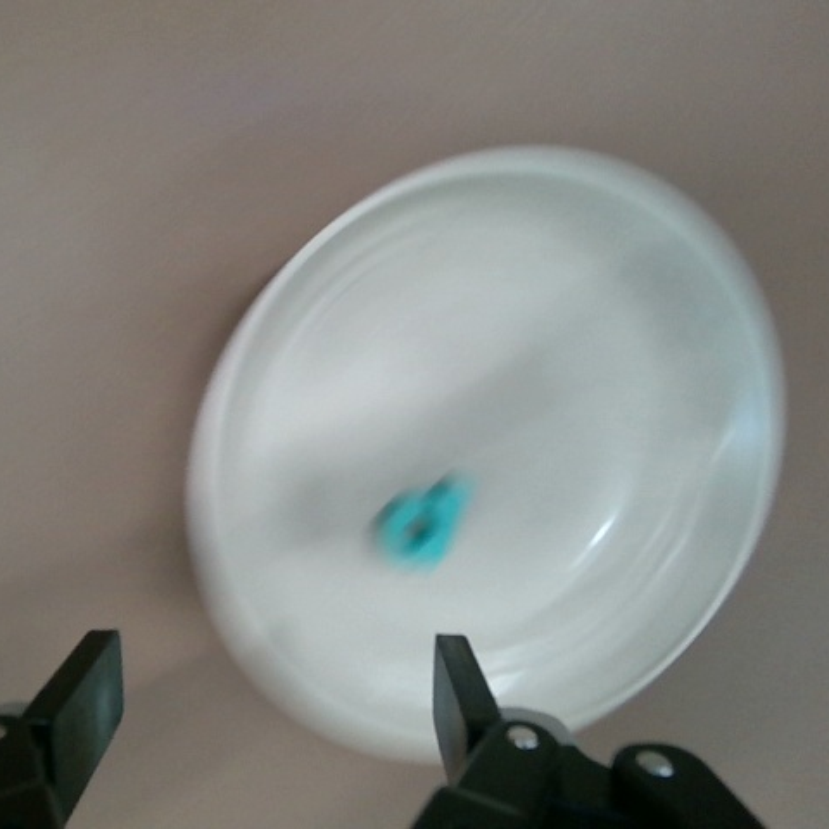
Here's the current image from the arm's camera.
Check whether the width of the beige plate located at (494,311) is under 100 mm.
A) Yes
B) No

B

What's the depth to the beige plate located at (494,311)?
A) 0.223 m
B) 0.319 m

A

